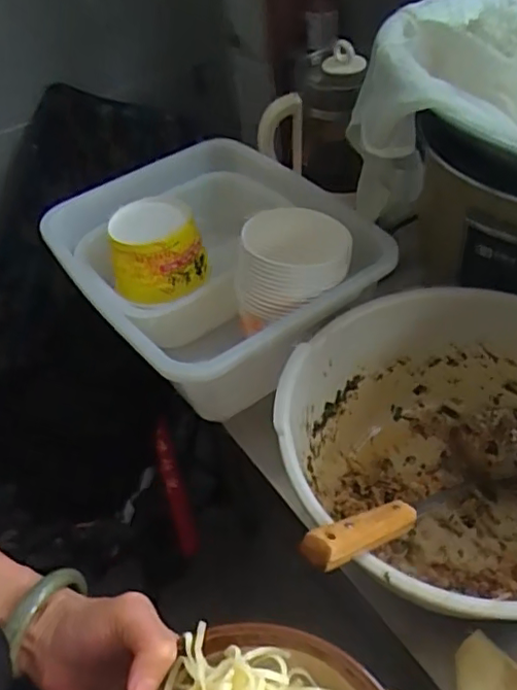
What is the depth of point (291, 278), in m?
0.62
